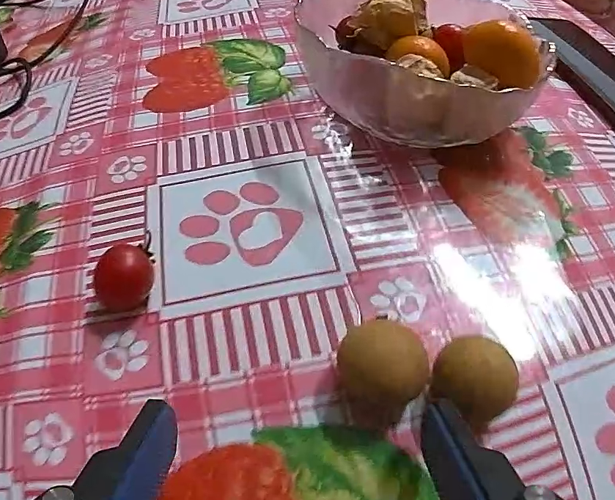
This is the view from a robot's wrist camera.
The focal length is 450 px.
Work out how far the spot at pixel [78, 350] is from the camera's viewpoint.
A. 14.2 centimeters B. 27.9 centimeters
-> A
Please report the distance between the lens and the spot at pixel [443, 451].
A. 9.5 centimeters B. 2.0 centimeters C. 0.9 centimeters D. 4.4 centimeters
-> A
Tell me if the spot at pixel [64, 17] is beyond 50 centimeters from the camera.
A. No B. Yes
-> A
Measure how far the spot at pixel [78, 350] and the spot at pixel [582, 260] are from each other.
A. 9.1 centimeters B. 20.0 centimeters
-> B
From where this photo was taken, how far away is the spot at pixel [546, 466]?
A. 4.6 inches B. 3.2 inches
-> A
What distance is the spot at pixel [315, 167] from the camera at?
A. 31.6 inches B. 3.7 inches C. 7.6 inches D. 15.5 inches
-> C
